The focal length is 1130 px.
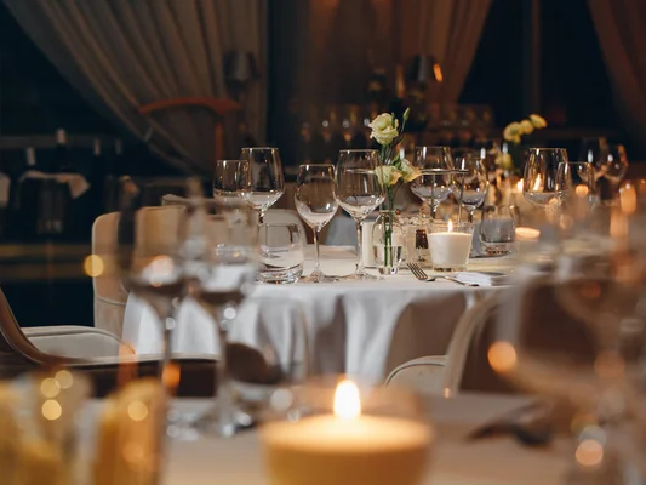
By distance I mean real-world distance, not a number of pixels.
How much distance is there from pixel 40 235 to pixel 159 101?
1.27 meters

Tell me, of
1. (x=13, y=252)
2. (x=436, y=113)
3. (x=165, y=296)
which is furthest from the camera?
(x=436, y=113)

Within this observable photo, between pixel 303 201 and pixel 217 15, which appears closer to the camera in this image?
pixel 303 201

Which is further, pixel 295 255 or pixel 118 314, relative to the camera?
pixel 118 314

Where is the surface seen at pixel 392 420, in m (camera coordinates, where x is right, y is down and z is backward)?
(0.04, 0.11, -0.70)

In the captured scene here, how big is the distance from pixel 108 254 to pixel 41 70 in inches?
261

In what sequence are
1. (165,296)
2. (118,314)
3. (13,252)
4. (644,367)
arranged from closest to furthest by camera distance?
(644,367) → (165,296) → (118,314) → (13,252)

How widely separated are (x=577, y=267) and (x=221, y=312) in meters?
0.31

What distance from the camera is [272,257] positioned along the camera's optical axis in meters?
2.48

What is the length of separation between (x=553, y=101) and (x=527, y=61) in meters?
0.40

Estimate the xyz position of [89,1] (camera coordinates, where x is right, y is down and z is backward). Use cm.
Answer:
(-151, -155, -730)

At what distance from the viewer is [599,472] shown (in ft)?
2.60

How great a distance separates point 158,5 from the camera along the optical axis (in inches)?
295

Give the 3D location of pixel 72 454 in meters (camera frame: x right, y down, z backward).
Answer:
(-0.14, 0.11, -0.62)

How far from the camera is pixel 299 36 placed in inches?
309

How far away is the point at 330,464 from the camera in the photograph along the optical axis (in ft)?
2.23

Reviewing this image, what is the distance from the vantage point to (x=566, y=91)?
8.93 m

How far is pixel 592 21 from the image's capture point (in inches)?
355

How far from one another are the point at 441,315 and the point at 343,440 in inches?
68.0

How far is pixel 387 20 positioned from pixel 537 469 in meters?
7.57

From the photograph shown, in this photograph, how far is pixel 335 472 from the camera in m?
0.68

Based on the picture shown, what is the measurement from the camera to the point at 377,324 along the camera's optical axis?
7.89 ft

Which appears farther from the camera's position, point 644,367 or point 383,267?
point 383,267
